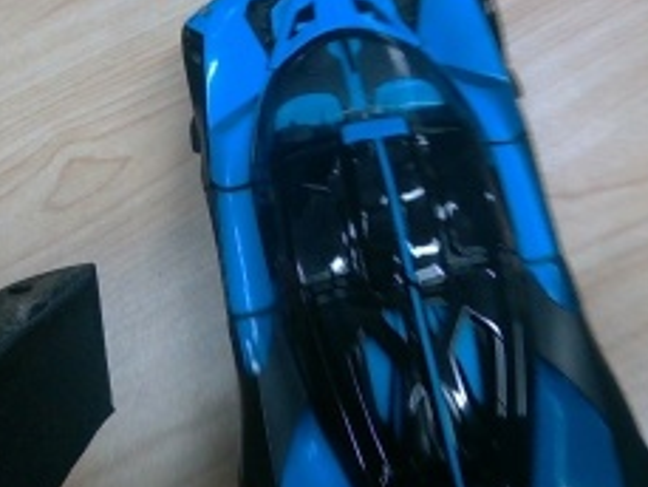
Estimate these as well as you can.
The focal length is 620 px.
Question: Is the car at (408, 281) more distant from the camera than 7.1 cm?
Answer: yes

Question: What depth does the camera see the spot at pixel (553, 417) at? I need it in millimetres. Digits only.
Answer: 91

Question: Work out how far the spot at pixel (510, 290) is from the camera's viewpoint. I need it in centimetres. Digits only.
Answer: 9.7

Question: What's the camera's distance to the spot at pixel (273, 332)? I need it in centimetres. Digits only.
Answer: 10.1

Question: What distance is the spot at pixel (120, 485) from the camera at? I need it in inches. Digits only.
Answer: 4.8

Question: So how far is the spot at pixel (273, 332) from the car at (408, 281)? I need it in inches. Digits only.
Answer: 0.9

